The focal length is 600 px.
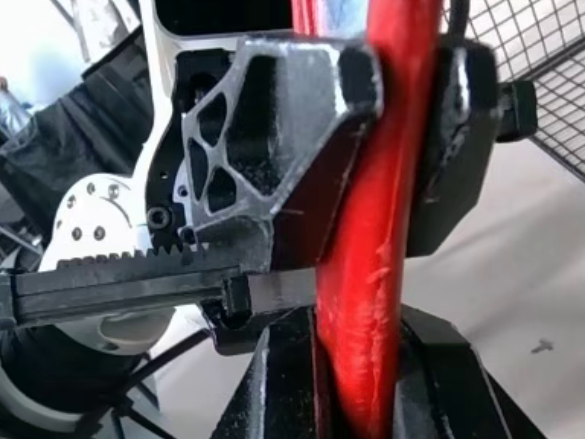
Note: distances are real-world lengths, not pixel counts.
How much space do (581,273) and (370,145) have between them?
0.217 metres

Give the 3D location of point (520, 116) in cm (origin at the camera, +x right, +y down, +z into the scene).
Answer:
(4.8, -2.1, 12.9)

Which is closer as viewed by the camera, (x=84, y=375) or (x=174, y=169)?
(x=174, y=169)

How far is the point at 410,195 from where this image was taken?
0.063 meters

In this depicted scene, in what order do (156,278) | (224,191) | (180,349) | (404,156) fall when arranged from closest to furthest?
1. (404,156)
2. (224,191)
3. (156,278)
4. (180,349)

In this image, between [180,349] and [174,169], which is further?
[180,349]

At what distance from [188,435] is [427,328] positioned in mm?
265

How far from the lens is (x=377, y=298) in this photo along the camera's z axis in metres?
0.065

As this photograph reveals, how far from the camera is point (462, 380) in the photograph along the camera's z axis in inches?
2.62

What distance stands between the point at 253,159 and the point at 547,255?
223mm

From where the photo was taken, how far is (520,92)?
135mm

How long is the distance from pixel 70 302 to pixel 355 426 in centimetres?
6.4

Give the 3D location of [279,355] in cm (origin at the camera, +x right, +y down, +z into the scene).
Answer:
(-0.2, 1.6, 7.1)

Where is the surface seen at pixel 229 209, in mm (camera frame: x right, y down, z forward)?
(-9, -1, 85)

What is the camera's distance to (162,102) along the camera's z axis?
0.479ft

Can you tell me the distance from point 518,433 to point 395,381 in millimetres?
14

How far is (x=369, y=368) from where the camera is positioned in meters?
0.065

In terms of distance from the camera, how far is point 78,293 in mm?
110

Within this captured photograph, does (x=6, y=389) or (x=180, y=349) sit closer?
(x=6, y=389)

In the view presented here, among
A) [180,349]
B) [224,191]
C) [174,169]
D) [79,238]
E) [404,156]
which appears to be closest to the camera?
[404,156]

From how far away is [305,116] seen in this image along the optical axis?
0.208 feet

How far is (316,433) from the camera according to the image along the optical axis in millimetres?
61
